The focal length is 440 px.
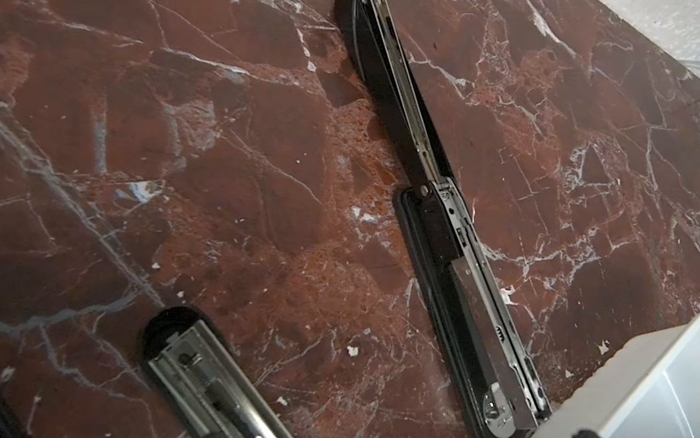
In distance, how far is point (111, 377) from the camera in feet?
0.616

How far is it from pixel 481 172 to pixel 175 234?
0.211 m

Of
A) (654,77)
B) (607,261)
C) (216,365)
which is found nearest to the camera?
(216,365)

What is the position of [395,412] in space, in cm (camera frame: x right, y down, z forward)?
(2.6, 9.6, 23.7)

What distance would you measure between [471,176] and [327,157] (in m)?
0.114

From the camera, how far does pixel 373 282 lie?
0.832 feet

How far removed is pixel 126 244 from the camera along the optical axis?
20.4 cm

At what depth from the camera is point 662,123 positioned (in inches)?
19.49

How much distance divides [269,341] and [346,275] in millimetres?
53

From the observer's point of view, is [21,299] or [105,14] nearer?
[21,299]

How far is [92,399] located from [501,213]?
0.852 feet

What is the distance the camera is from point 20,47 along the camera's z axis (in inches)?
8.16

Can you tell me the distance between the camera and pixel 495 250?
0.305 meters

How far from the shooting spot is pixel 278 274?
229 millimetres

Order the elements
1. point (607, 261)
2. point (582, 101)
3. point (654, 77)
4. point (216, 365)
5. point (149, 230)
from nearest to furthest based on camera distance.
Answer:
point (216, 365), point (149, 230), point (607, 261), point (582, 101), point (654, 77)

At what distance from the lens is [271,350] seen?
218mm

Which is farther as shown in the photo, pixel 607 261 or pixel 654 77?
pixel 654 77

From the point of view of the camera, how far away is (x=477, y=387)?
254 millimetres

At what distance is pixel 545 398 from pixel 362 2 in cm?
24.6

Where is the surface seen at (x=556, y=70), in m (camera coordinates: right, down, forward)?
(0.205, -0.137, 0.411)

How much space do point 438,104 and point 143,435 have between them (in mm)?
254

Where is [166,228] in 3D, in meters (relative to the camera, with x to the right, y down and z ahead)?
(-0.081, 0.003, 0.212)
